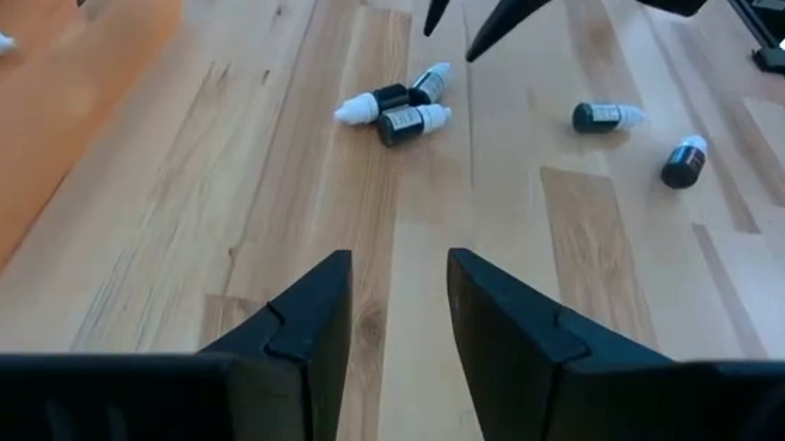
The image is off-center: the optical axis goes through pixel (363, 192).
Prompt: What is the 3D position of the small vial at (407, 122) relative to the camera, given as x, y, z in inches with axes x right, y down, z forward?
Response: (1.1, -1.6, 10.5)

